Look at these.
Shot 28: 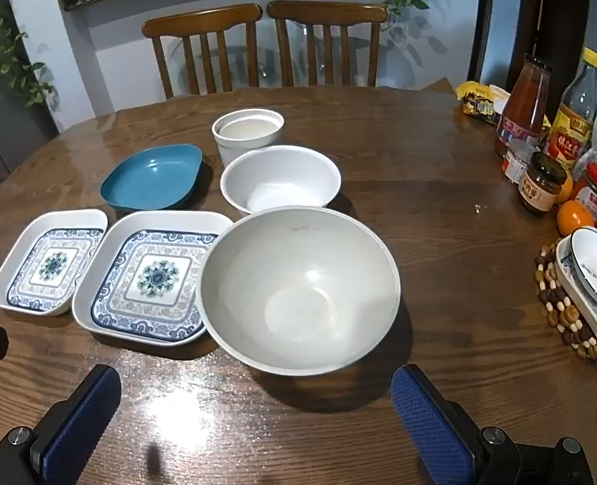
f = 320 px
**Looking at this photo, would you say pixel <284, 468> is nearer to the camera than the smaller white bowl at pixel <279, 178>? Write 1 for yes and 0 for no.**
1

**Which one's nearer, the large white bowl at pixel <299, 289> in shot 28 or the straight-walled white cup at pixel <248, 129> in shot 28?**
The large white bowl

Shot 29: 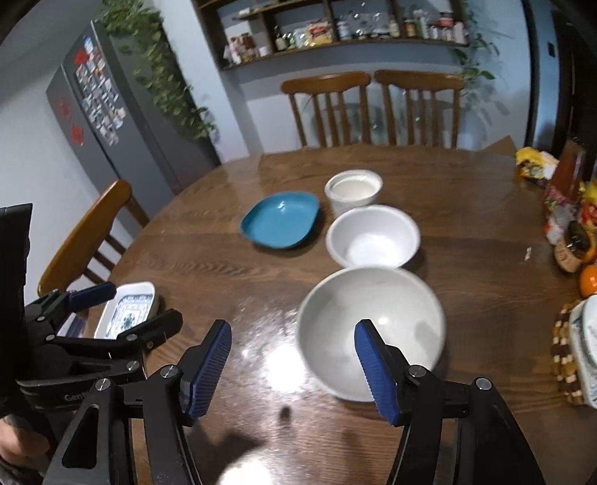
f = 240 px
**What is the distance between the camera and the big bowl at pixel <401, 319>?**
23.4 centimeters

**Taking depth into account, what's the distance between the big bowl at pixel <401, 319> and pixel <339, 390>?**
10.7 centimeters

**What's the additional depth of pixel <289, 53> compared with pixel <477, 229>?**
60.2 centimeters

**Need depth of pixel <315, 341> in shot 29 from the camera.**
22.8 centimeters

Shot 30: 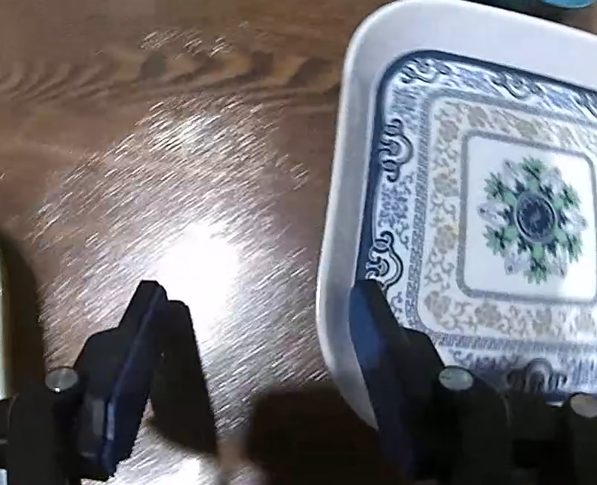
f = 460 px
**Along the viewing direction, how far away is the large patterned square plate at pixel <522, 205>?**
13.7 centimeters

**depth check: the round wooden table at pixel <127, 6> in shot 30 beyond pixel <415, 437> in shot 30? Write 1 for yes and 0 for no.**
1

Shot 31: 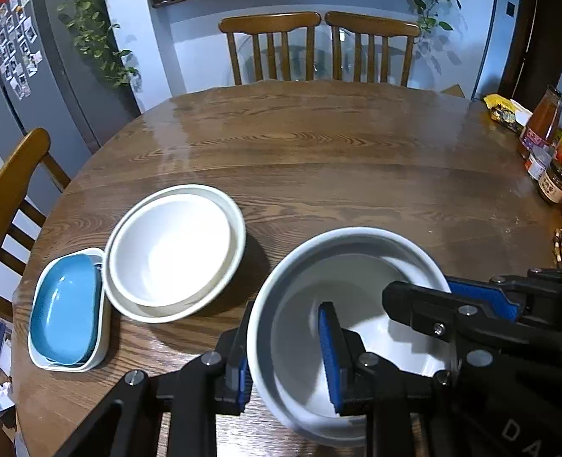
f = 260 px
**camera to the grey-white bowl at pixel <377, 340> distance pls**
11.6 centimeters

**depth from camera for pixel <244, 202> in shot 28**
33.8 centimeters

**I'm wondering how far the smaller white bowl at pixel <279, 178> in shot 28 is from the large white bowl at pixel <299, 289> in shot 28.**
14.2 centimeters

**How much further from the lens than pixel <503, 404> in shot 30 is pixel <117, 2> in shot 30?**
10.1 centimeters

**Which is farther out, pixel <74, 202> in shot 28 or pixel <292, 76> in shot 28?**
Pixel <292, 76> in shot 28

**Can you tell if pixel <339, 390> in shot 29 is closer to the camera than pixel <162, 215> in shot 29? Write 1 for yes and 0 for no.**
1

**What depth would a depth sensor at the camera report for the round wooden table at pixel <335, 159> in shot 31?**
34.2 centimeters

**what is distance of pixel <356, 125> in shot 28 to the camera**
47.6 centimeters

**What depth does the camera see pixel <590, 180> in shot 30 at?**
13.8 centimeters

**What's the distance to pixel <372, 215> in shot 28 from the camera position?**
33.9 centimeters

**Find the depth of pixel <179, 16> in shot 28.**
88.7 centimeters

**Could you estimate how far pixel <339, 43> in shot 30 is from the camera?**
16.4 centimeters

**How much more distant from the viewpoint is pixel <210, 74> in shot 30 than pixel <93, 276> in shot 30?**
2.2 centimeters

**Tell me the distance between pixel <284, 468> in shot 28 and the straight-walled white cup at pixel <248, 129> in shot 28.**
35.8 centimeters

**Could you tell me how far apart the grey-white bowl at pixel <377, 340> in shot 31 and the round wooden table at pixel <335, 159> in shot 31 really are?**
27.4 centimeters

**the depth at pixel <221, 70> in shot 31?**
119.8 centimeters

